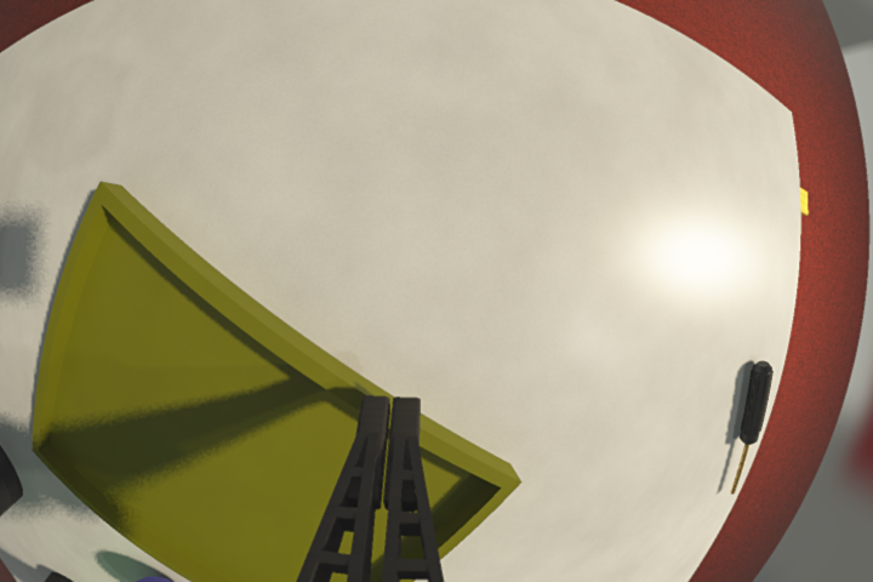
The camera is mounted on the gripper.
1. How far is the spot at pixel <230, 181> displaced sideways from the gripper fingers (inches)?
left: 2.3in
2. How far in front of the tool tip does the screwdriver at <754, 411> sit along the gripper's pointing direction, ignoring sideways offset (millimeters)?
15mm
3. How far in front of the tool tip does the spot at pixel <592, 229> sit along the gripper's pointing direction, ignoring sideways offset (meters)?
0.053m
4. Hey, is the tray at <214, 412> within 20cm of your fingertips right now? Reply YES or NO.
YES
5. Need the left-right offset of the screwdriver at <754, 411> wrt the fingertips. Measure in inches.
right: 8.7in
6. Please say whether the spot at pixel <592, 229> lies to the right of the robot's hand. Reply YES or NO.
YES
